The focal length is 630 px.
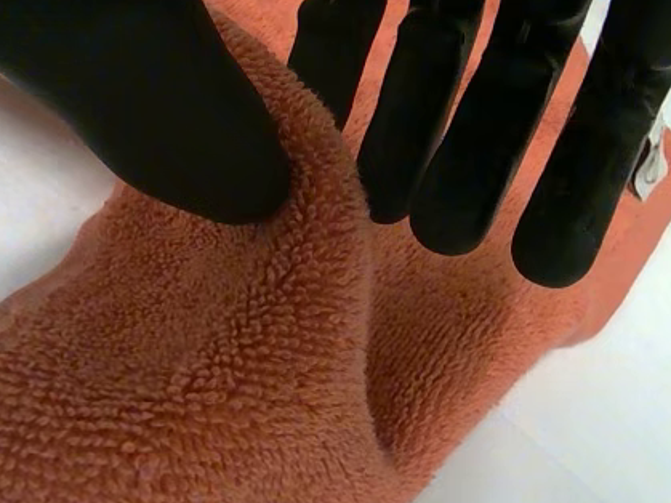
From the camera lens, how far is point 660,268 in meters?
0.255

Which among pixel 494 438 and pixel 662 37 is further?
pixel 494 438

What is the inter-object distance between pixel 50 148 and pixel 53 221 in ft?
0.080

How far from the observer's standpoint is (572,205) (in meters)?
0.117

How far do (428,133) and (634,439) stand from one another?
0.390ft

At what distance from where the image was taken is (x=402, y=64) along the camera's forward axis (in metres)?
0.144

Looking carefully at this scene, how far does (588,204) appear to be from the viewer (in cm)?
11.7

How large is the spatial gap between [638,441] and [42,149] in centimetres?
19.2

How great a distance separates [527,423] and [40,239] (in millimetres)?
136

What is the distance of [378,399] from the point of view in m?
0.156

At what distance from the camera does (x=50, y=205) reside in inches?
6.33

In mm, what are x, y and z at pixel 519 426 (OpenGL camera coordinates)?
(51, -49, -172)

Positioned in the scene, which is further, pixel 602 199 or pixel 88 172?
pixel 88 172

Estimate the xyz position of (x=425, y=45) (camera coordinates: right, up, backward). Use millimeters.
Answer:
(20, 46, -141)

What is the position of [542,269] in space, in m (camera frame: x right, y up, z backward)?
(0.040, -0.004, -0.119)

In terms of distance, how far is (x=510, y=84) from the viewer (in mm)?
127

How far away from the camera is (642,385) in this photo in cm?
20.5

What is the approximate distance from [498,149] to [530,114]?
0.010m

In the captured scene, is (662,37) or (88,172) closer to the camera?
(662,37)

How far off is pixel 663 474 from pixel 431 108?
134 millimetres

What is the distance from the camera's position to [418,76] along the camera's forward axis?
14.2cm
